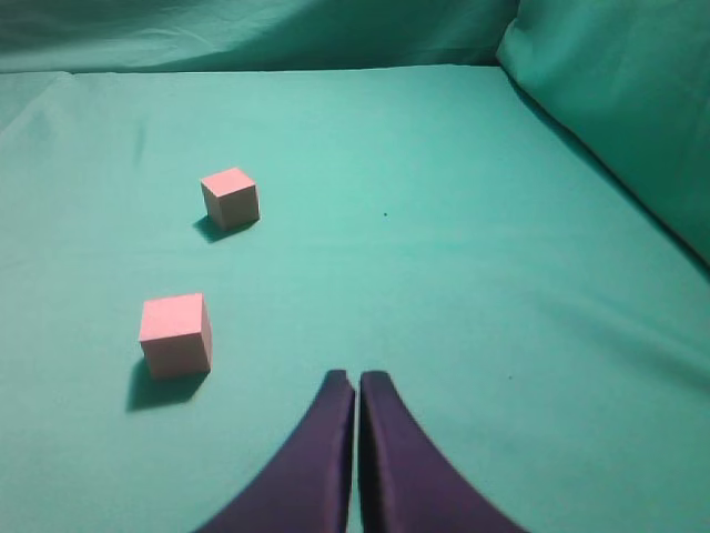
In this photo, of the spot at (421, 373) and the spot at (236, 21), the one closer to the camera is the spot at (421, 373).
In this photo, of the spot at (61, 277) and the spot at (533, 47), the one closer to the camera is the spot at (61, 277).
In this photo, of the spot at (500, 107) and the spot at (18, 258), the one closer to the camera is the spot at (18, 258).
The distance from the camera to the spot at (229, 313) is 13.0 inches.
